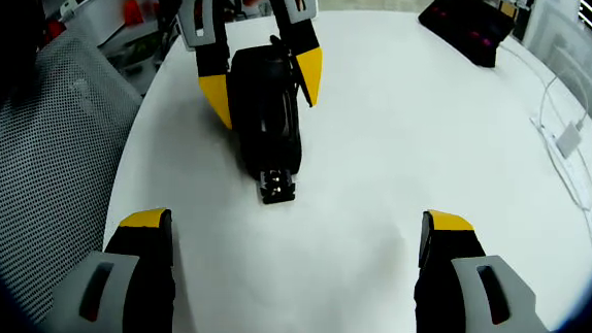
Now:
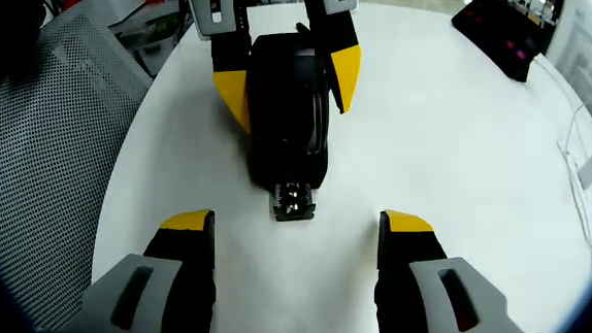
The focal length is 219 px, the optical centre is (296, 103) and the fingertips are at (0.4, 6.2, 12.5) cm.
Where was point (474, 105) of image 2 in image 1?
[440, 92]
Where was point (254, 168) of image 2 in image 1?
[241, 163]
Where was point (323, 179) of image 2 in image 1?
[300, 165]
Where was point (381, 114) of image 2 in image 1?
[350, 106]
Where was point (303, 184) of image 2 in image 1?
[283, 170]
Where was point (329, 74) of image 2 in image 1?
[296, 74]
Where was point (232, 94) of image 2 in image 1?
[216, 97]
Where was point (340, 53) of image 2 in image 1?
[304, 55]
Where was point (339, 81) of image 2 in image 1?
[305, 79]
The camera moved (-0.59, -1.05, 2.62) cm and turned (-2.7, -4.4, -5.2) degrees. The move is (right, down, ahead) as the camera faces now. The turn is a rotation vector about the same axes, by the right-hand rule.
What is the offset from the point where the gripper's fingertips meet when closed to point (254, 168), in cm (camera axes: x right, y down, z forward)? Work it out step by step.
Same point in image 1: (241, 163)
Lens distortion: small
With the camera's turn undone = (241, 163) rotated by (2.7, 4.4, 5.2) degrees = (254, 147)
Shift in y = 147 - 168 = -21 px
Pixels from centre = 147 - 103 = 44 px
Depth = (focal length * move down - pixels from centre * move ahead) / shift = (219 * (-1.05) - 44 * 2.62) / (-21) = (-229.95 - 115.28) / (-21) = -345.23 / (-21) = 16.4 cm
Right of the camera ~ -3.3 cm
Down from the camera ~ 5.1 cm
Offset = (right, down, depth) - fingertips = (-3.3, 5.1, 16.4) - (0.4, 6.2, 12.5) = (-3.7, -1.1, 3.9) cm
Between the fingers? no
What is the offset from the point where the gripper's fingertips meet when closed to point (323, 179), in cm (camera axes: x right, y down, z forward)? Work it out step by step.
Same point in image 1: (300, 165)
Lens distortion: too large to triangulate
Depth by eye ~ 13.4 cm
Right of the camera ~ 1.8 cm
Down from the camera ~ 4.9 cm
Offset = (right, down, depth) - fingertips = (1.8, 4.9, 13.4) - (0.4, 6.2, 12.5) = (1.4, -1.3, 0.9) cm
Between the fingers? maybe
